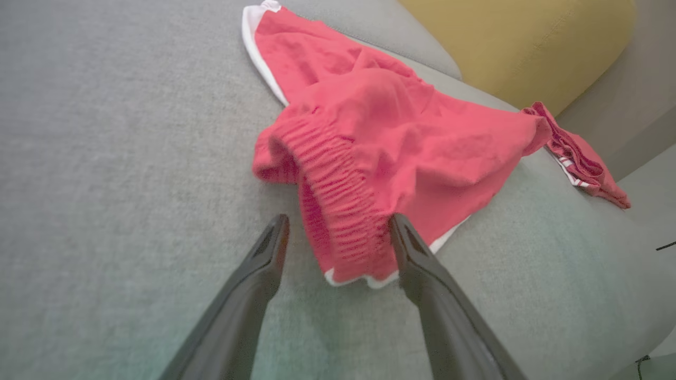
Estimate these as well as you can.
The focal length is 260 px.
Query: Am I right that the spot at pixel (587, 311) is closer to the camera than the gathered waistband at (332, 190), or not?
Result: no
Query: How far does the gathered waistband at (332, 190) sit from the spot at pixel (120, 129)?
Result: about 4.5 inches
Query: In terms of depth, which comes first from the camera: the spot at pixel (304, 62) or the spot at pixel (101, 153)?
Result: the spot at pixel (101, 153)
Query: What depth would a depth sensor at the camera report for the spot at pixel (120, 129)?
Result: about 5.0 inches
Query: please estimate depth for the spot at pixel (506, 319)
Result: about 6.6 inches
